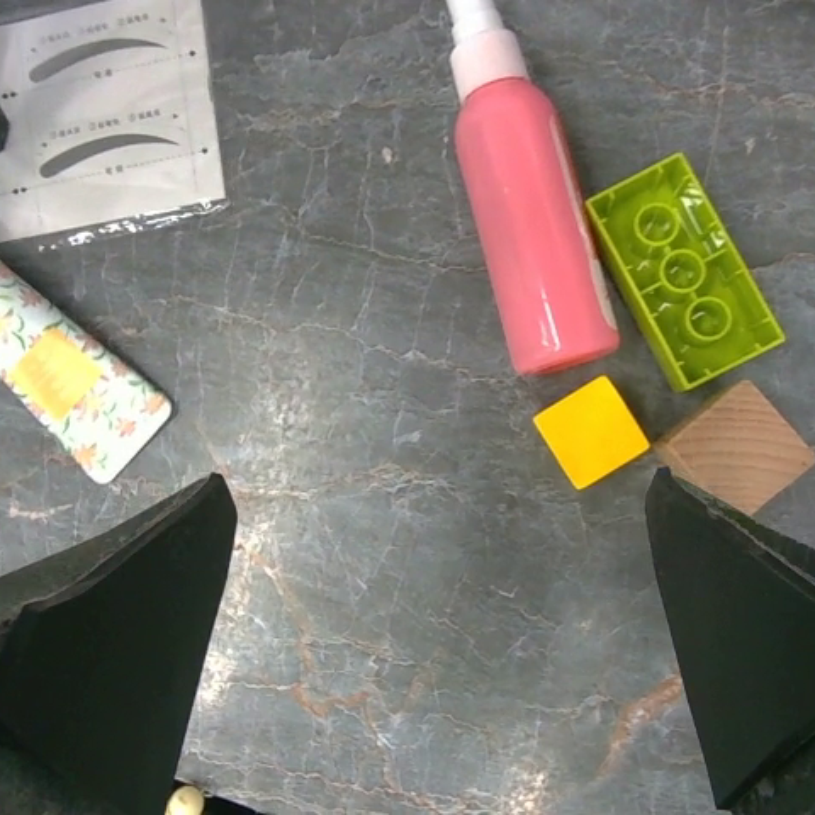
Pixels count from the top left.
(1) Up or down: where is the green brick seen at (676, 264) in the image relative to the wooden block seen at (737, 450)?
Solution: up
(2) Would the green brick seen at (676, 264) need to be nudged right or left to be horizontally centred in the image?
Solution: left
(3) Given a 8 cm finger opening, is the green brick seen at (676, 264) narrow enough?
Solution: Yes
